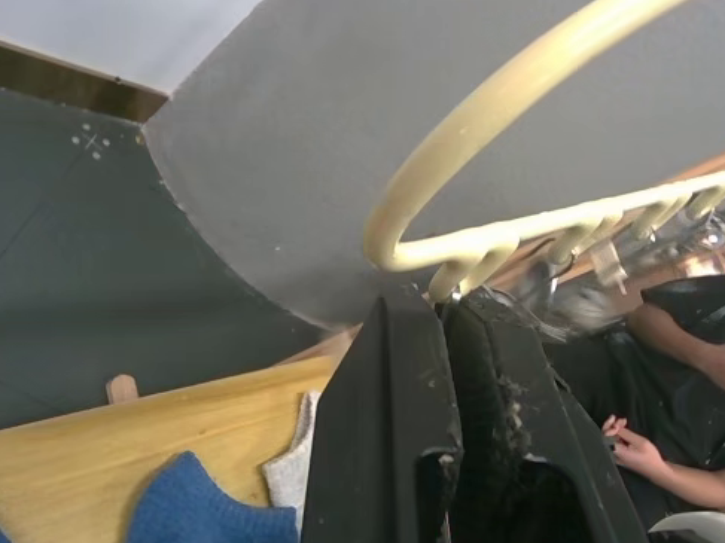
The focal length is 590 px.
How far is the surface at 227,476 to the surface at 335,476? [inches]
11.6 inches.
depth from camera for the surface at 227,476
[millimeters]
330 millimeters.
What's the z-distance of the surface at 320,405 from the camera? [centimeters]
7.2 centimeters.
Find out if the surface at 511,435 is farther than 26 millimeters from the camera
Yes.
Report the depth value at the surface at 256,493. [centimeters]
33.6 centimeters.
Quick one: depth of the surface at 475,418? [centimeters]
6.8 centimeters.
